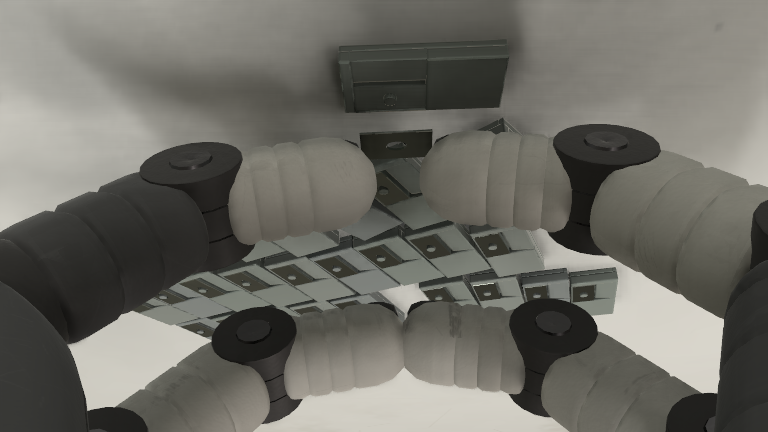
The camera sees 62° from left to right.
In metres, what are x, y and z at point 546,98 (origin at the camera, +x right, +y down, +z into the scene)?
(0.032, -0.023, 0.124)

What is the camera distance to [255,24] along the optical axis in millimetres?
107

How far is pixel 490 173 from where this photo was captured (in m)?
0.101

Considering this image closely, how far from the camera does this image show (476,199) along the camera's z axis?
0.336 feet

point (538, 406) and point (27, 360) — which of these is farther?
point (538, 406)

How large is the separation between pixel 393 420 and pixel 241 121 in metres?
0.279

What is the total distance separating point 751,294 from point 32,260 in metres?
0.086

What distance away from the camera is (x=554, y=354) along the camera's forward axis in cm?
11.3

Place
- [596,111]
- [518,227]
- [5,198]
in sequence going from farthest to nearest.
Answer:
[5,198], [596,111], [518,227]

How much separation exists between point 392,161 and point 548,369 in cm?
5.2

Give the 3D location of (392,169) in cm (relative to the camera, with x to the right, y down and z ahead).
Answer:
(0.2, -1.0, 13.9)

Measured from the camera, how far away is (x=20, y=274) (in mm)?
78

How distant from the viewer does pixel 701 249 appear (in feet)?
0.269

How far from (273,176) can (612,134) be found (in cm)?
5.4

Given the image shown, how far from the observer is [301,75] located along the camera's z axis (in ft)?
0.386

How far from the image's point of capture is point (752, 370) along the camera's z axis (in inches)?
2.37

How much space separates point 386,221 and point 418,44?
56mm

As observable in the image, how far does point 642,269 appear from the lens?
0.302ft

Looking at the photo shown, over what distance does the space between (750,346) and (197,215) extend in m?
0.073

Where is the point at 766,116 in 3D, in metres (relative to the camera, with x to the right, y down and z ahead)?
(0.078, -0.020, 0.130)

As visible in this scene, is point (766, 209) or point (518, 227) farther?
point (518, 227)

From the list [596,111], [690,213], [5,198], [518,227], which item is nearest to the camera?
[690,213]

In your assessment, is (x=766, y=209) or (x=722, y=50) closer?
(x=766, y=209)
